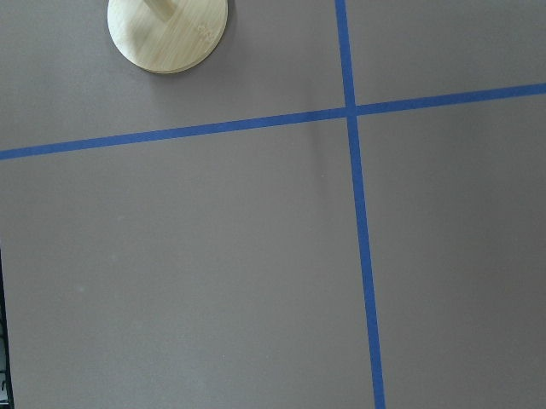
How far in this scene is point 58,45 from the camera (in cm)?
43.4

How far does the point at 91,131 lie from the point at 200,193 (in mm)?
140

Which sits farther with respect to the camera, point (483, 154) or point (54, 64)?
point (54, 64)

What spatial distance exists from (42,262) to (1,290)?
0.198 ft

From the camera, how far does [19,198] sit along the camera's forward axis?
0.439 m

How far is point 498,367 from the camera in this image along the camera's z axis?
376 mm

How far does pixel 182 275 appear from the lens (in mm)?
416

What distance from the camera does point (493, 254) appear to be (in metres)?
0.378

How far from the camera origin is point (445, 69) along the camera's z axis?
15.12 inches

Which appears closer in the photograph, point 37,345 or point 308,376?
point 308,376

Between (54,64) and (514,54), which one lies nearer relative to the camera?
(514,54)

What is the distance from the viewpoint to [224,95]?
1.349 ft

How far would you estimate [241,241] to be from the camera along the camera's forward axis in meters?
0.408

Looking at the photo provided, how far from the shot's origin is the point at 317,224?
0.398m

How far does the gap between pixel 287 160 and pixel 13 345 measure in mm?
366

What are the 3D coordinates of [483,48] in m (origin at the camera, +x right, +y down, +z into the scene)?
(0.202, -0.152, 0.380)

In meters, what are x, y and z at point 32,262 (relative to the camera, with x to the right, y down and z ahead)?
(-0.265, 0.061, 0.437)

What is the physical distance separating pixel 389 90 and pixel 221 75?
17.1cm

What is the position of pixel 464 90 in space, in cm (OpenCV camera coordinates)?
(18.4, -11.2, 38.2)

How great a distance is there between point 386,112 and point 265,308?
9.05 inches

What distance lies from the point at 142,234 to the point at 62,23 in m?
0.250
